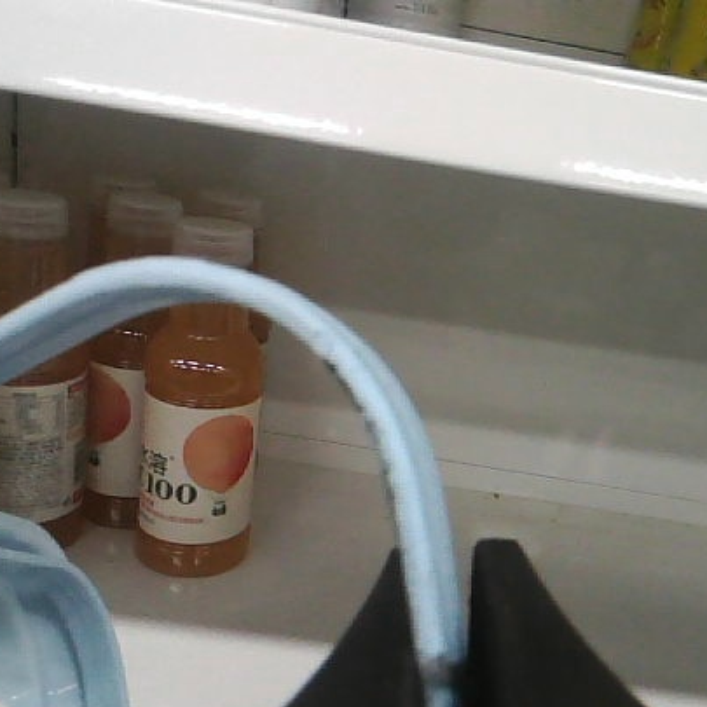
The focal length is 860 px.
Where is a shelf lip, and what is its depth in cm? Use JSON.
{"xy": [219, 61], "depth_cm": 22.2}
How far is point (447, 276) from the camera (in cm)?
61.4
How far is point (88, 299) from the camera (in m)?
0.119
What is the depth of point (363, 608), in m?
0.105
